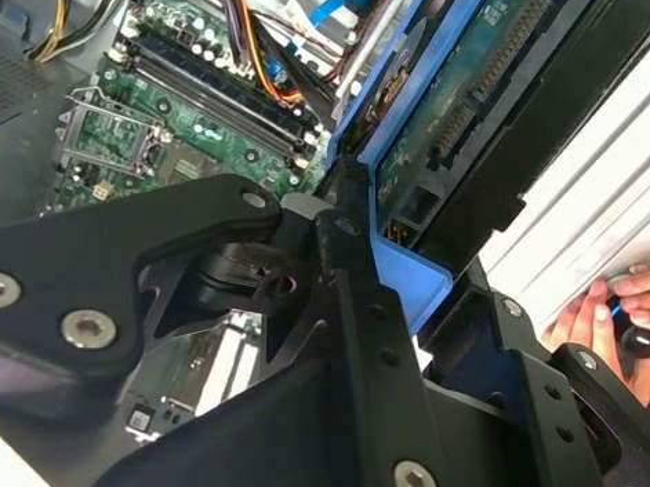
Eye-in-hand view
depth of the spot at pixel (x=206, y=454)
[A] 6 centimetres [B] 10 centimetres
[A] 6 centimetres
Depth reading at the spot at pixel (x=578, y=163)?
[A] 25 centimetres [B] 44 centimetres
[B] 44 centimetres
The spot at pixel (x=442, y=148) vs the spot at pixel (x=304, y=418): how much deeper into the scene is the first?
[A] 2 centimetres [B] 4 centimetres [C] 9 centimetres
[B] 4 centimetres
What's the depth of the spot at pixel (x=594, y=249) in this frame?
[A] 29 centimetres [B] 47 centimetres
[B] 47 centimetres
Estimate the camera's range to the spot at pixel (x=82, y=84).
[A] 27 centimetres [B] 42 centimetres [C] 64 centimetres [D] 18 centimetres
[B] 42 centimetres
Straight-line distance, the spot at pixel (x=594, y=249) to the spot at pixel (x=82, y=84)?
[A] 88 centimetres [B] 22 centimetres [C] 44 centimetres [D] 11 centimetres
[C] 44 centimetres
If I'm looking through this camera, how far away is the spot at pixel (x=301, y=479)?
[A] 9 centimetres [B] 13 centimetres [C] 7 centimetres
[C] 7 centimetres
